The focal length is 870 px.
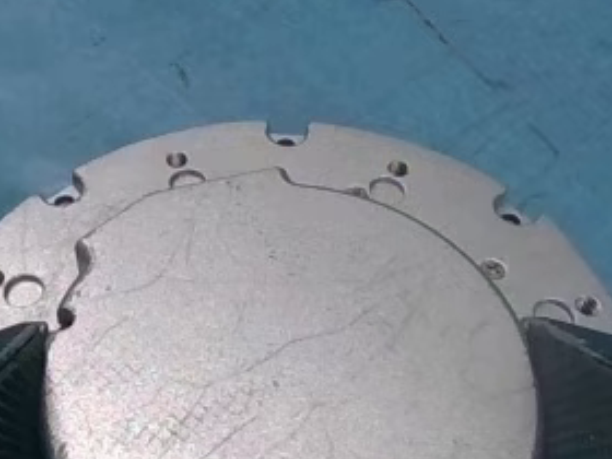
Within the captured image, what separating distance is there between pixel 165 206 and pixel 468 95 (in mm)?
100

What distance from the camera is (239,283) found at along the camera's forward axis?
0.104 meters

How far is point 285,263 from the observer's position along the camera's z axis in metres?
0.107

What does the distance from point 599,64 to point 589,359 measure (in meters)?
0.127

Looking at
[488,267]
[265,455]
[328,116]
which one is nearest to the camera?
[265,455]

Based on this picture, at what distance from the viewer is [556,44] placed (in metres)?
0.204

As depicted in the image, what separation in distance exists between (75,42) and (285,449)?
137 mm

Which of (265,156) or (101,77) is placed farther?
(101,77)

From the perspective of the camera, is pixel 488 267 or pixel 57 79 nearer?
pixel 488 267

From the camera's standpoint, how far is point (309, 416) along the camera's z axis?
94mm

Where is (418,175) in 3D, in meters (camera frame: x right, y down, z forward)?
(0.015, -0.007, 0.124)

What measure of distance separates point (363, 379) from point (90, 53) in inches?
5.03

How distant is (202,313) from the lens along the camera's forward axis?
0.331 feet

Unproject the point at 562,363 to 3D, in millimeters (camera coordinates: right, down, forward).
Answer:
(27, 14, 95)

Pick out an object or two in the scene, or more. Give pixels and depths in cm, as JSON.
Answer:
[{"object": "lid", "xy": [280, 387], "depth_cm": 9.5}]

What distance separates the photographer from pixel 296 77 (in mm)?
192

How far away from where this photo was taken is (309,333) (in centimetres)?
10.0

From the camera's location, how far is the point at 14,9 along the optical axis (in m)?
0.204
